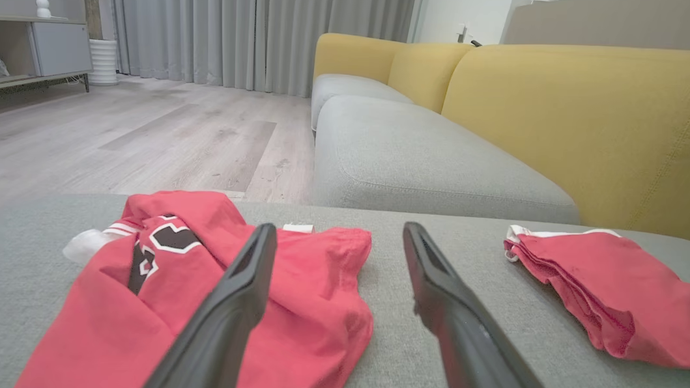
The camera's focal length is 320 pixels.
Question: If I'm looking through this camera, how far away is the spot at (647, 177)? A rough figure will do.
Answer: Approx. 63 cm.

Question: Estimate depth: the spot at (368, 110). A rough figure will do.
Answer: Approx. 115 cm.

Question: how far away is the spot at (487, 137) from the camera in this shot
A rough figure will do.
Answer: Approx. 119 cm.

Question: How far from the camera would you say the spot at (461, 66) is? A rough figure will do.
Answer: Approx. 148 cm.

